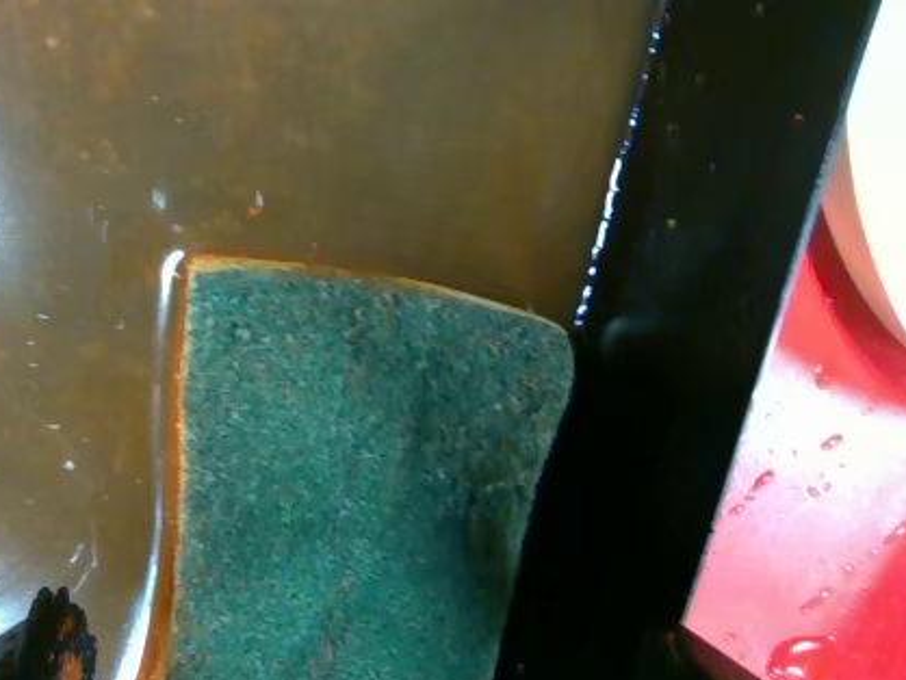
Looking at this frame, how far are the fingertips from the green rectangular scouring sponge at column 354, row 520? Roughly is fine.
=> About 2 cm straight-line.
